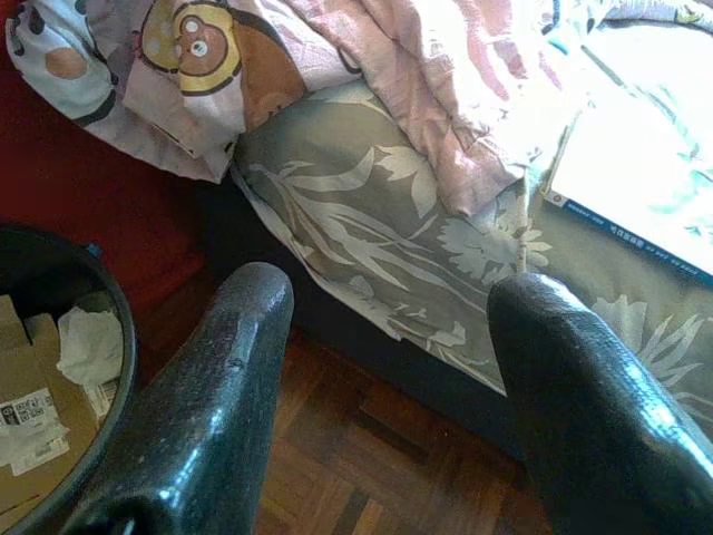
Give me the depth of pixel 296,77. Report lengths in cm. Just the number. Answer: 38.5
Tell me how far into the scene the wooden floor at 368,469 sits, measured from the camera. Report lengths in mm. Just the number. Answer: 657
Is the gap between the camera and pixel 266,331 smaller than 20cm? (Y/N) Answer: Y.
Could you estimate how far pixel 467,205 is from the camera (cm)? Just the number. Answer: 37.6
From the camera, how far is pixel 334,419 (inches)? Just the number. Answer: 27.1
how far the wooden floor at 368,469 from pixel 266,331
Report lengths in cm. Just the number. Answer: 64.8
